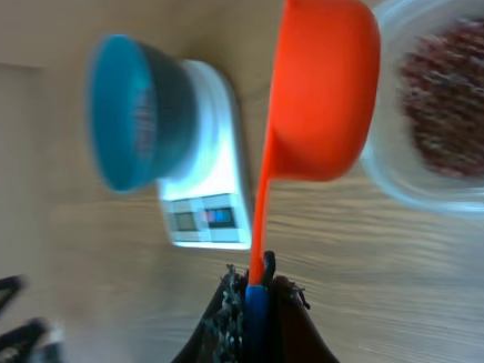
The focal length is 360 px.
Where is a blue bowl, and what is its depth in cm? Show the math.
Position in the image: (160, 109)
Endpoints: (139, 43), (146, 185)
Span in the image = sqrt((146 - 139)**2 + (185 - 43)**2) = 142 px
Real span ~ 13.6 cm
Depth = focal length * real span / span in the image = 360 * 13.6 / 142 = 34.5 cm
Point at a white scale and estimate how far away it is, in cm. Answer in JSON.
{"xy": [204, 195], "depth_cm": 41.1}
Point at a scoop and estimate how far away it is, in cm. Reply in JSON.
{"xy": [325, 78], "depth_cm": 9.3}
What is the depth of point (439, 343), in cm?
25.3
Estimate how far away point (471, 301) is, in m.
0.236
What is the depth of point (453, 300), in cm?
24.5
